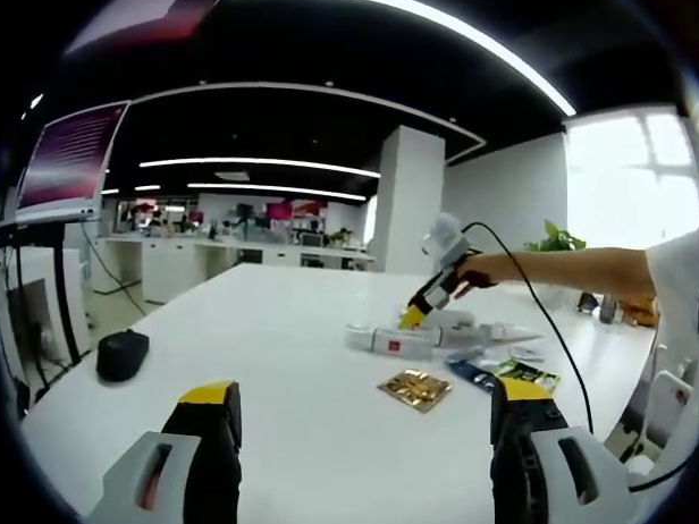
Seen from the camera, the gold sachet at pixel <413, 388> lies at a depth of 0.229m.
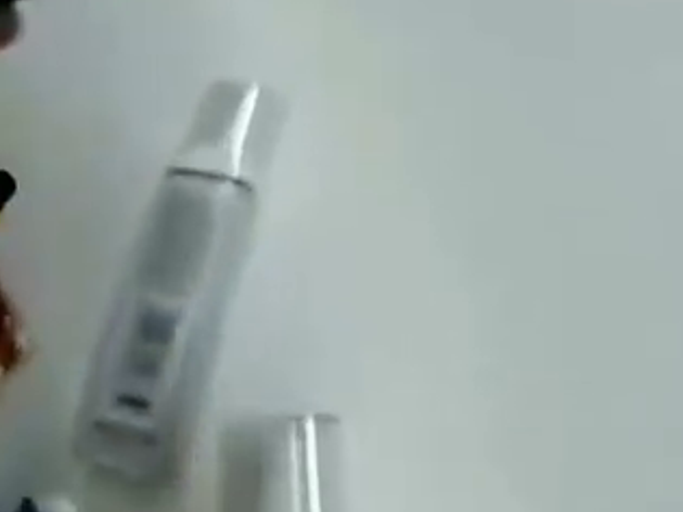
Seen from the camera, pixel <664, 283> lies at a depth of 0.173m.
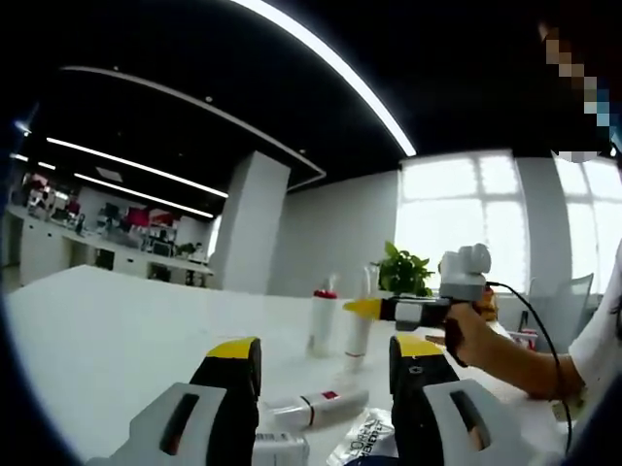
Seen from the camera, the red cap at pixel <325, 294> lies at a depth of 0.381m.
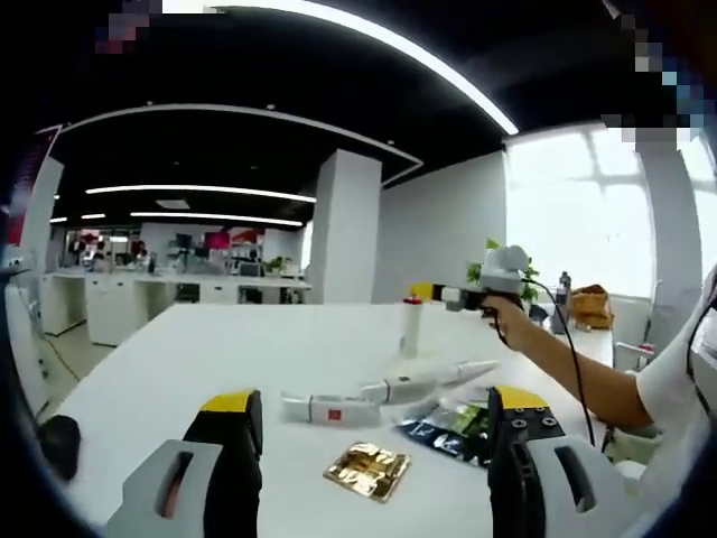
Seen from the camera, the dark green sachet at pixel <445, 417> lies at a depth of 0.263m.
